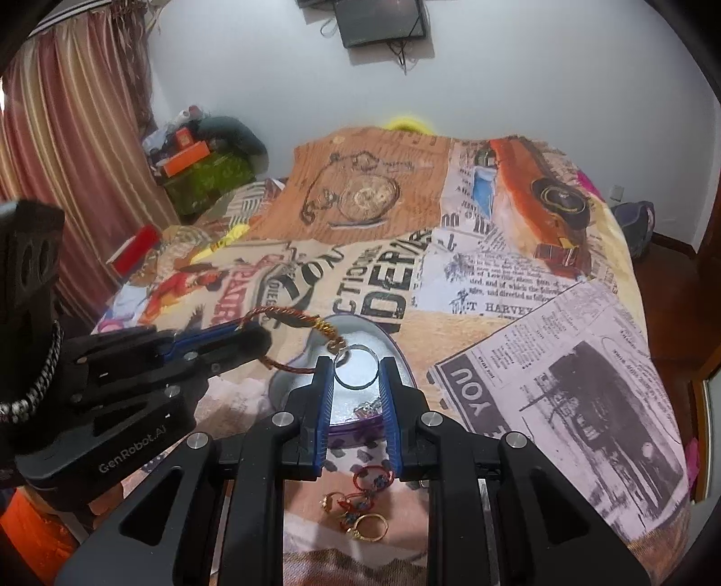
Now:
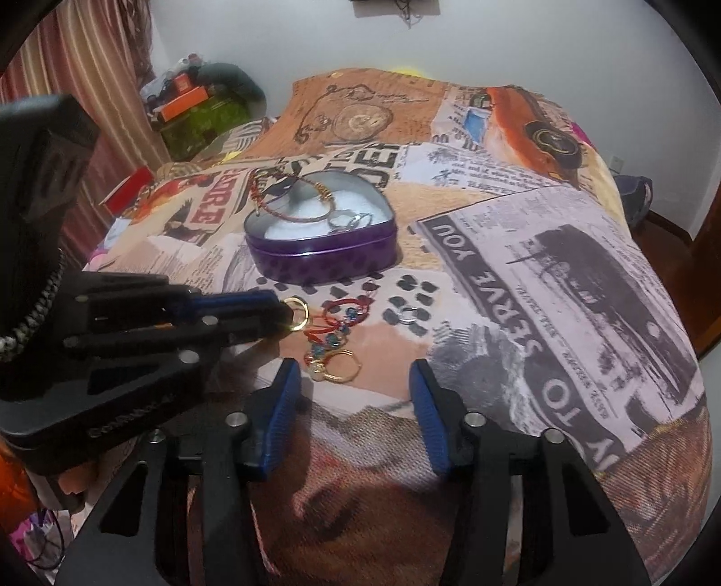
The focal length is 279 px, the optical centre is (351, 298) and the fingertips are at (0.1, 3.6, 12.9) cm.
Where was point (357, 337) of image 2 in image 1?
[384, 501]
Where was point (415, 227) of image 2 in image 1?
[434, 374]
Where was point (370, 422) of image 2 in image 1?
[397, 571]
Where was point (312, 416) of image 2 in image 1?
[352, 569]
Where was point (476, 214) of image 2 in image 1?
[494, 349]
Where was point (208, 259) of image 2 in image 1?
[234, 409]
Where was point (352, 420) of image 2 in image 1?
[383, 570]
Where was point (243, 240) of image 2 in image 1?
[265, 393]
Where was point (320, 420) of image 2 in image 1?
[358, 572]
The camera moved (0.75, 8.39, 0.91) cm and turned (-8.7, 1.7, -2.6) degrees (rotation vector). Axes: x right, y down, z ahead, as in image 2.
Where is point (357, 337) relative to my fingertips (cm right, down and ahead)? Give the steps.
Same point in image 1: (384, 501)
Lens distortion: too large to triangulate
Depth ≈ 14.7 cm
Right of the camera = (x - centre x) × depth / focal length = (357 - 351) × 14.7 / 279 = 0.3 cm
Down from the camera = (y - centre y) × depth / focal length = (337 - 298) × 14.7 / 279 = 2.1 cm
Offset = (right, down, depth) - fingertips = (0.3, 2.1, 14.7) - (0.1, 3.6, 12.9) = (0.2, -1.5, 1.8) cm
Would the fingertips close on that exact spot? no
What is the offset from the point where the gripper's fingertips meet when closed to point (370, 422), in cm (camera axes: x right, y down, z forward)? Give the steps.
Same point in image 1: (397, 571)
Lens distortion: too large to triangulate
Depth ≈ 11.1 cm
Right of the camera ≈ 0.8 cm
Down from the camera ≈ 5.3 cm
Offset = (right, down, depth) - fingertips = (0.8, 5.3, 11.1) - (0.1, 3.6, 12.9) = (0.7, 1.7, -1.8) cm
Would the fingertips close on that exact spot? maybe
